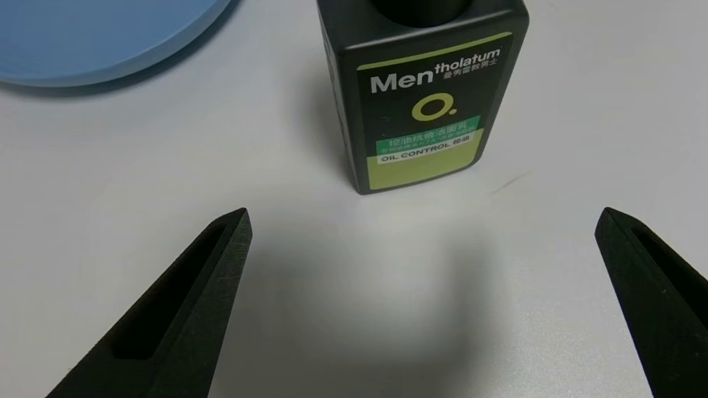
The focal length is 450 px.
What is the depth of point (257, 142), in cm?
23.8
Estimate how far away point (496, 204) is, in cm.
22.3
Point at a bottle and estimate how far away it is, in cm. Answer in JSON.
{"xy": [421, 43], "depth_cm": 13.3}
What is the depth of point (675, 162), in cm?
22.8
